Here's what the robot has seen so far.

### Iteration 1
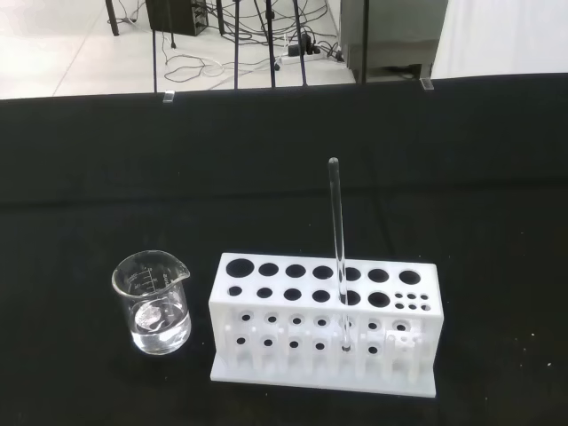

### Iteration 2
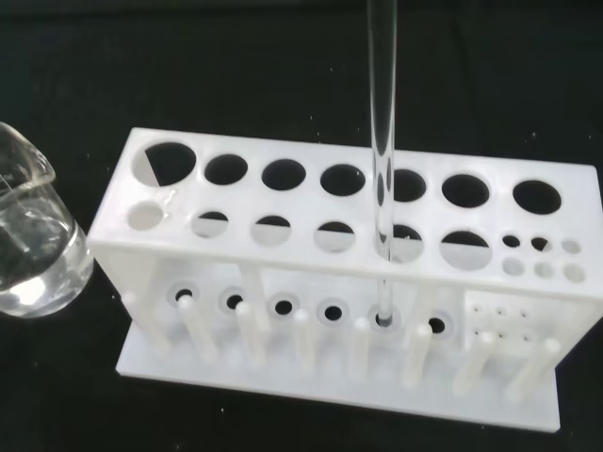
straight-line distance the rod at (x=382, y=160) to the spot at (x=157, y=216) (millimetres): 116
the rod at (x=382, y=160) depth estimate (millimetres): 206
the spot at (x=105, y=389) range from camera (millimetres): 310
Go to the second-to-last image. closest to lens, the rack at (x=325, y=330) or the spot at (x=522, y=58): rack at (x=325, y=330)
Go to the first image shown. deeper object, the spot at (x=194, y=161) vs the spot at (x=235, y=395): spot at (x=194, y=161)
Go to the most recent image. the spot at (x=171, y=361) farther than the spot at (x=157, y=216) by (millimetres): 43
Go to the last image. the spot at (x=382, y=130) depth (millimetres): 193
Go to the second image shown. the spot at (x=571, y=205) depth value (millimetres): 258
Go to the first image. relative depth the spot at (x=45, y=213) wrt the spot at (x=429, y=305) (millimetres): 260
